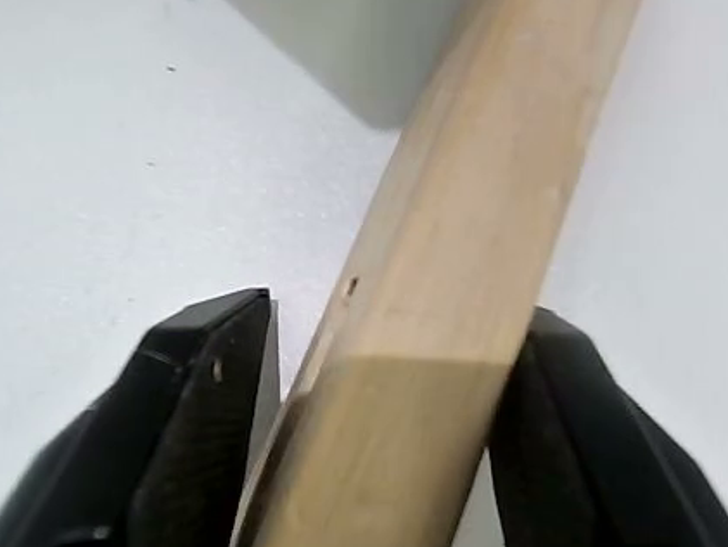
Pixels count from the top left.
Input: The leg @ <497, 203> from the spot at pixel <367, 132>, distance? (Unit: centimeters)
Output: 5.0 centimeters.
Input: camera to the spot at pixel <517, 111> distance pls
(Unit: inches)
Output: 3.1 inches.
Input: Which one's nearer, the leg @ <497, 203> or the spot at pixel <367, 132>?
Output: The leg @ <497, 203>.
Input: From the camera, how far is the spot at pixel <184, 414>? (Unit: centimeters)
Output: 6.5 centimeters.
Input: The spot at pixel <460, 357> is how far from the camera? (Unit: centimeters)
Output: 7.1 centimeters.
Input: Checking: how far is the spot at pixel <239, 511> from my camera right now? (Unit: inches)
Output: 3.4 inches.
